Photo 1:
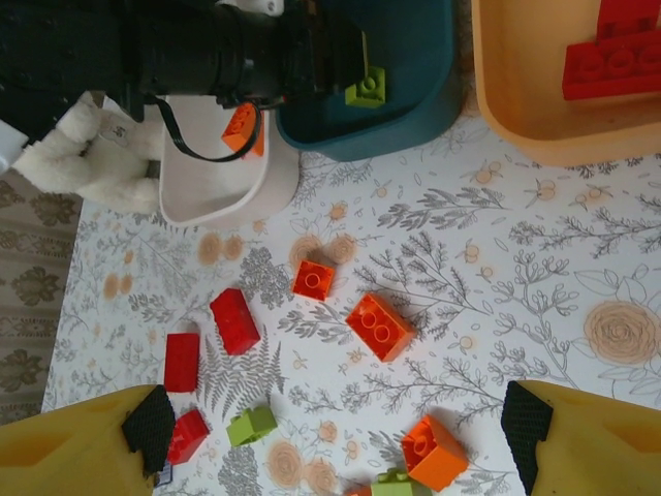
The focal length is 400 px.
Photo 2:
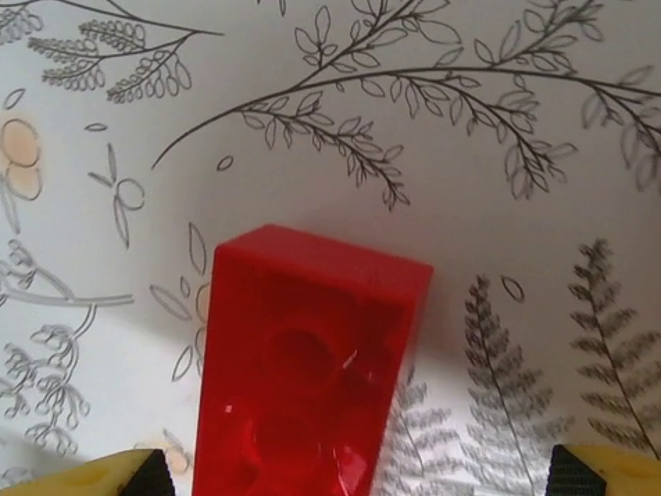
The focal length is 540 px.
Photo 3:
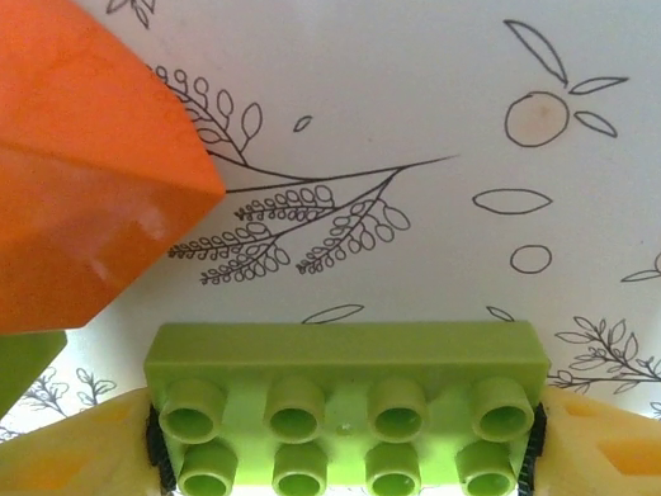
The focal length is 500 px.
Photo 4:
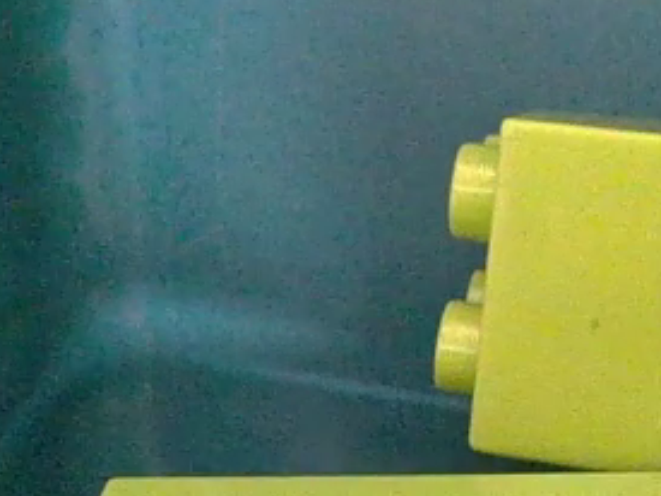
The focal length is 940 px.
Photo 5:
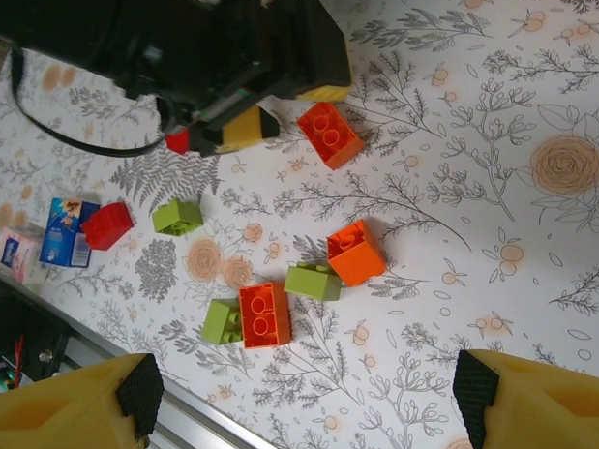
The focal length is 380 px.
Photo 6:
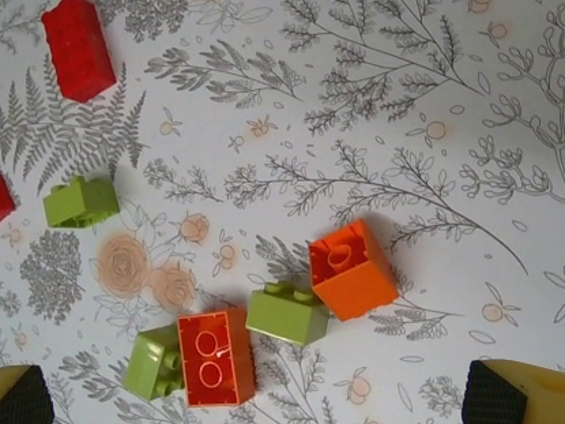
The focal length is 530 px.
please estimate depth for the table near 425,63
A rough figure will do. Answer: 268mm.
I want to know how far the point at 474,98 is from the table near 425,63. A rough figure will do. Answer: 30mm.
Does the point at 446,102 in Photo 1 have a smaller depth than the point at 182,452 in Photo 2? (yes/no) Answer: No.
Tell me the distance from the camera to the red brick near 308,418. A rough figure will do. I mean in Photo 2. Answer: 87mm.
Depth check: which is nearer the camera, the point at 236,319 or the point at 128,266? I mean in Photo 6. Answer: The point at 236,319.
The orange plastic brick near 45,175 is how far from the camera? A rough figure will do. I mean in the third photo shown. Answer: 43mm.
